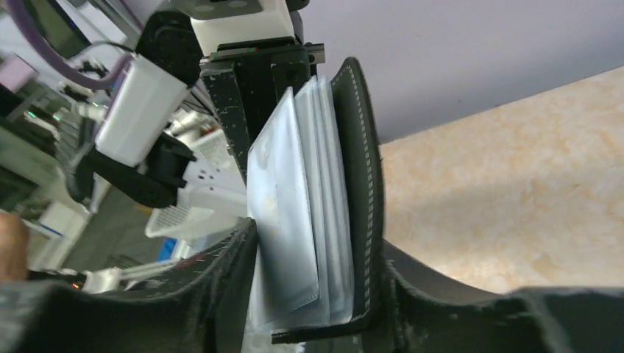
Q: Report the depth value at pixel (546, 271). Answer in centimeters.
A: 41.9 cm.
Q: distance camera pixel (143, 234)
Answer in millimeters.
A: 2700 mm.
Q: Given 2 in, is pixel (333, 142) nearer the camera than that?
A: No.
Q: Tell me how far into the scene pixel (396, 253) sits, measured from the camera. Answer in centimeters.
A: 9.9 cm.
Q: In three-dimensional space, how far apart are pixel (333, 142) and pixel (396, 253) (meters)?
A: 0.043 m.
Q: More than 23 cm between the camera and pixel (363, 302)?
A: No.
